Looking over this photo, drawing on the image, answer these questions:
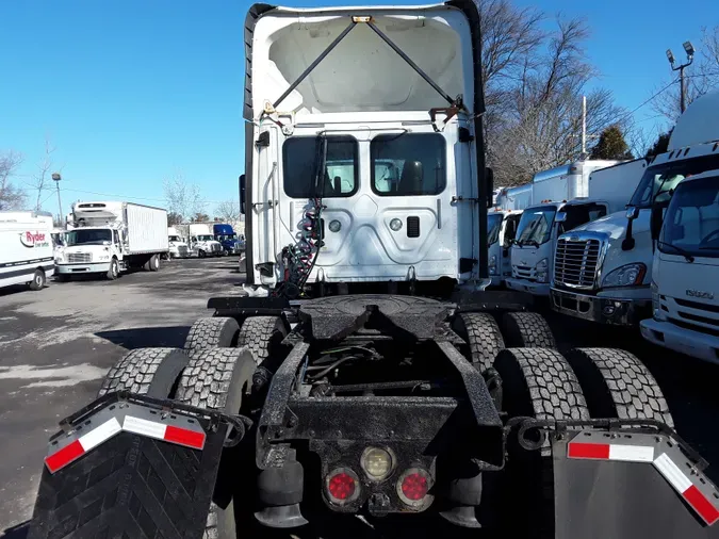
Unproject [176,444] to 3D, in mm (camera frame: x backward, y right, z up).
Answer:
(-2355, -766, -733)

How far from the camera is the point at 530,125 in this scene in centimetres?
3059

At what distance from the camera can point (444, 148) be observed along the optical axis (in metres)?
5.68

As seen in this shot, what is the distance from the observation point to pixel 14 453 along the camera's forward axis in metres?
5.04

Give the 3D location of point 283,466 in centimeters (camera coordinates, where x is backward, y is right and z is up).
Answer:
(-257, -34, -90)

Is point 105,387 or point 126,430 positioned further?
point 105,387

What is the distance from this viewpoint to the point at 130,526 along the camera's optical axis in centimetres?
220

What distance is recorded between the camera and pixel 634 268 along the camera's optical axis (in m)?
8.09

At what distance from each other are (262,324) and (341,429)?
247cm

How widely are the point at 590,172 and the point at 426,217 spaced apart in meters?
10.3

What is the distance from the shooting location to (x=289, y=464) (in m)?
2.57

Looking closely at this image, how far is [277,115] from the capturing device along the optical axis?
5.62m

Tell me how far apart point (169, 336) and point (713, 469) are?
8.79m

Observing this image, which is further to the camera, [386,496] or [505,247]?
[505,247]

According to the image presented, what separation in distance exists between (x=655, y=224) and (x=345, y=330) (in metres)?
5.82

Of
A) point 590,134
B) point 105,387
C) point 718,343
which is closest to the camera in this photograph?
point 105,387

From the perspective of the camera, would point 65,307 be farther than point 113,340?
Yes

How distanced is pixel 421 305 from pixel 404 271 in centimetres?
164

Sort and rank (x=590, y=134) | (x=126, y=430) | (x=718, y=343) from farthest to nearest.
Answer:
(x=590, y=134), (x=718, y=343), (x=126, y=430)

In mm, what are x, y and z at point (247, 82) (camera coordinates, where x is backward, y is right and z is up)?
(-5609, -1114, 1862)

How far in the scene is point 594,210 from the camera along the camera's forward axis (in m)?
11.8

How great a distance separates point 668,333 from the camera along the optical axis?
6148 millimetres

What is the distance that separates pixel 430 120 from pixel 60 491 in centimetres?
456
